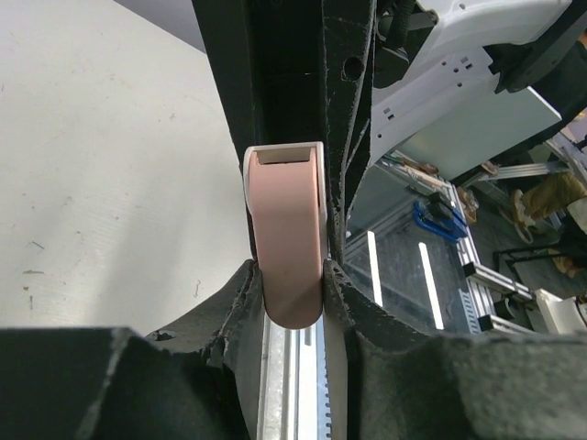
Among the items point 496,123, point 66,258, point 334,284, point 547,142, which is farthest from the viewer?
point 547,142

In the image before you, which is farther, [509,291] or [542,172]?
[542,172]

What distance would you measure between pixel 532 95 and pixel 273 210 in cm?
86.2

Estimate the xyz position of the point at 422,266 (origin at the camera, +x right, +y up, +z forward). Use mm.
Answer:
(255, -85, 712)

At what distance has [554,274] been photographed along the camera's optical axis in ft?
10.516

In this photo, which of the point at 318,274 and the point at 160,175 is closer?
the point at 318,274

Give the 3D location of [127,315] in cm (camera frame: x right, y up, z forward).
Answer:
(-16.6, -9.2, 35.7)

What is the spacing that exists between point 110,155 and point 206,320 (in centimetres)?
42.3

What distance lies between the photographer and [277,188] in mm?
117

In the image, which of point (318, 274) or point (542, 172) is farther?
point (542, 172)

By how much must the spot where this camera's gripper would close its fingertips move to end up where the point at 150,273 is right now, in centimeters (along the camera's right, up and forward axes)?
(-15.7, -3.7, 24.3)

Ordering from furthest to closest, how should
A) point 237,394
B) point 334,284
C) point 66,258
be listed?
point 66,258 > point 334,284 > point 237,394

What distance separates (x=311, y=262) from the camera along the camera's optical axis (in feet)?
0.412

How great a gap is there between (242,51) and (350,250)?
49.3cm

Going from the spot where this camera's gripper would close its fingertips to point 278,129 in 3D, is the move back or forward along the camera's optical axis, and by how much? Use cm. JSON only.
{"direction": "forward", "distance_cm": 3.7}

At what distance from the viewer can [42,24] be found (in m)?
0.482

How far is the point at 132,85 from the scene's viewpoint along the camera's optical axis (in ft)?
1.698

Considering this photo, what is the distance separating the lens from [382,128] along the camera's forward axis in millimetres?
448

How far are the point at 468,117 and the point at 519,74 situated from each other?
45.3 centimetres

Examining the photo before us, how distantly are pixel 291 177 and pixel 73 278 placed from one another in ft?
1.055

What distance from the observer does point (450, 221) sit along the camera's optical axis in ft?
2.546

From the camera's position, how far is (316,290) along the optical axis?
0.129 m

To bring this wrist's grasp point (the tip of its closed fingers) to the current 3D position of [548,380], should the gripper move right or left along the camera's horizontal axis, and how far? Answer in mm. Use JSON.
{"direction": "right", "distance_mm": 22}

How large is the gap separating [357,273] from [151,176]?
34.5 cm

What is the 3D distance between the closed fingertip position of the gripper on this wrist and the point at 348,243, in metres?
0.478

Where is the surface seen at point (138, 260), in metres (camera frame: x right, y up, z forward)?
(-0.170, -0.041, 0.392)

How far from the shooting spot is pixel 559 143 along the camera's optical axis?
256.0cm
